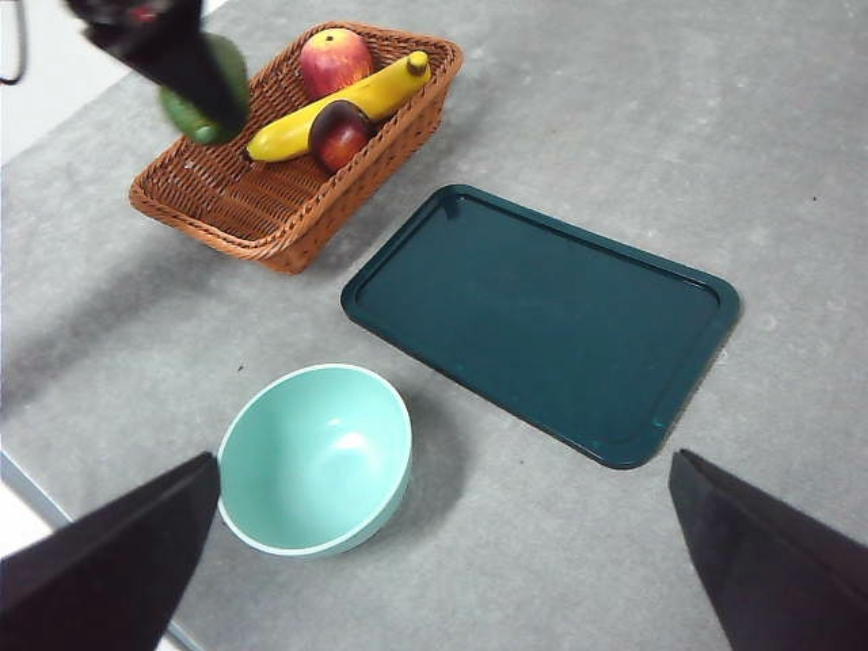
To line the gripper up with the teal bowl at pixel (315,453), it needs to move 87 mm to the left.
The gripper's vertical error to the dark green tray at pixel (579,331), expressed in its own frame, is 90 mm down.
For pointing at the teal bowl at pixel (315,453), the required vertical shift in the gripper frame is down.
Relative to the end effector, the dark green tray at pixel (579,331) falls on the right.
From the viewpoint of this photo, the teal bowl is 409 mm away.
